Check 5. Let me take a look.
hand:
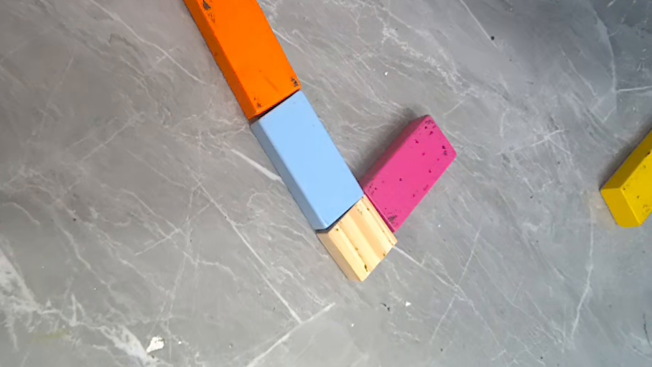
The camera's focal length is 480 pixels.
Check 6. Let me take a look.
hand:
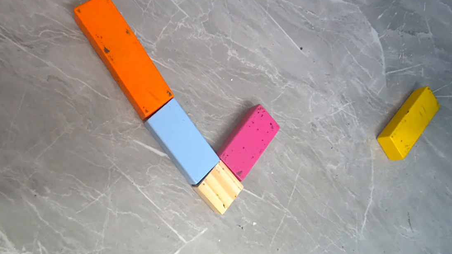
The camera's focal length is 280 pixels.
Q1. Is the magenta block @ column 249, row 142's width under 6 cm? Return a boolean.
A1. True

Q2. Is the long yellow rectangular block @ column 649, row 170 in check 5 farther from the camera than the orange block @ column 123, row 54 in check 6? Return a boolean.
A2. True

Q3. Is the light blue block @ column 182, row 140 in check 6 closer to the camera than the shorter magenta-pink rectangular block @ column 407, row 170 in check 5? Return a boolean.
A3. True

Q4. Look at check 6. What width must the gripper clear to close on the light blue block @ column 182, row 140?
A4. 3.1 cm

